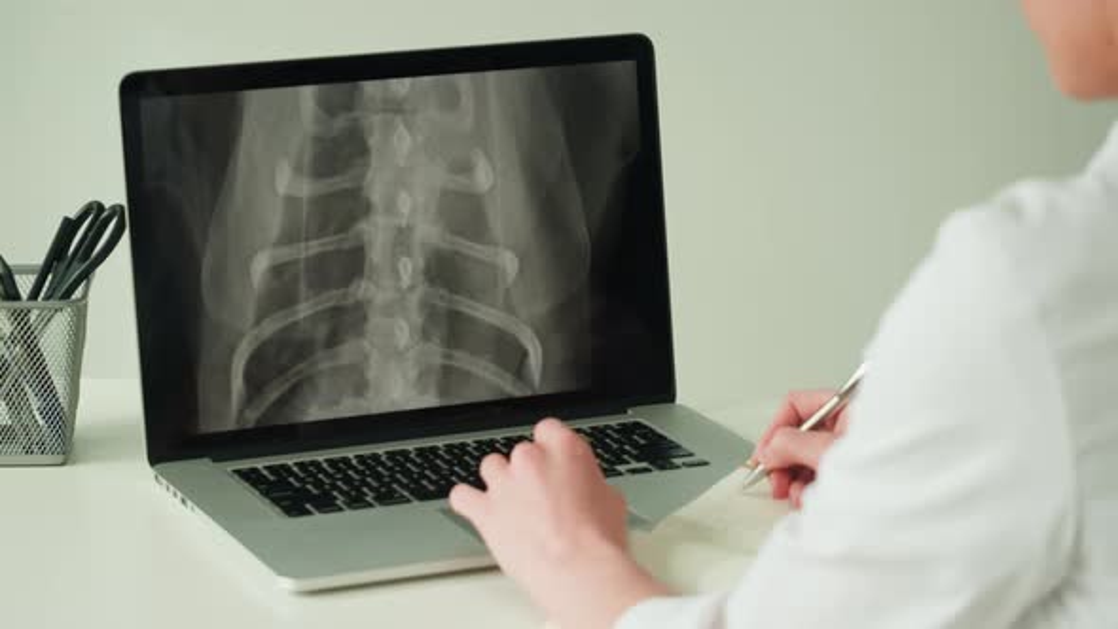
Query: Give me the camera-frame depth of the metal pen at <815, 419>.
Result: 164.6 centimetres
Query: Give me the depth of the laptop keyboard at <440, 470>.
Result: 165.1 centimetres
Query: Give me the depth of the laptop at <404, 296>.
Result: 170.5 centimetres
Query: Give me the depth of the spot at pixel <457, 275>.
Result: 171.5 centimetres
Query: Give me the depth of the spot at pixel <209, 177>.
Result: 165.8 centimetres
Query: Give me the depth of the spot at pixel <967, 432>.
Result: 117.0 centimetres
